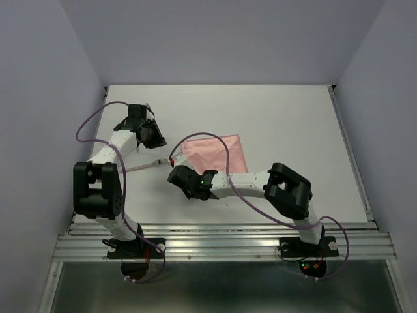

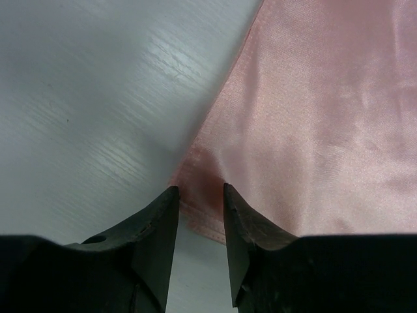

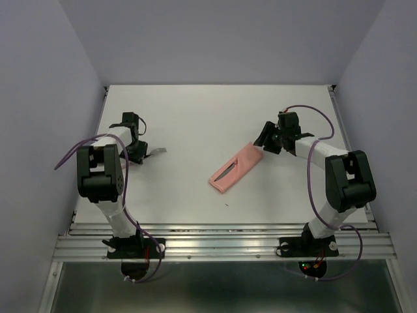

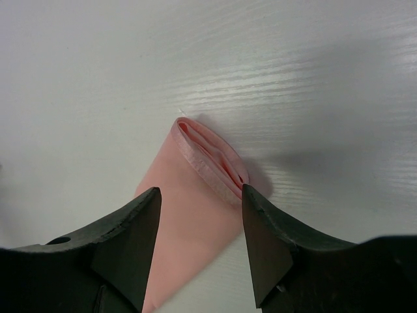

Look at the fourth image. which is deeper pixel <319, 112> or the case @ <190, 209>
case @ <190, 209>
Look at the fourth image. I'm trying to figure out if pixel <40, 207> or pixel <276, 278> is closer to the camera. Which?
pixel <276, 278>
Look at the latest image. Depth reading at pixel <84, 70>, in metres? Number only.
0.238
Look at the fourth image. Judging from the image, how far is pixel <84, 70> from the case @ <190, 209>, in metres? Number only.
0.165
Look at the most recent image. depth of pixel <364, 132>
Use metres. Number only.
0.139
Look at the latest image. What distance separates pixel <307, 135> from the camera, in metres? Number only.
0.155
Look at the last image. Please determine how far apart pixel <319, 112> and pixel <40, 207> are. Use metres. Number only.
0.390
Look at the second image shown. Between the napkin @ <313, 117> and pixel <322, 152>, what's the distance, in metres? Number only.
0.024
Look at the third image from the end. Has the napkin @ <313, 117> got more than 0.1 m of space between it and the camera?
Yep
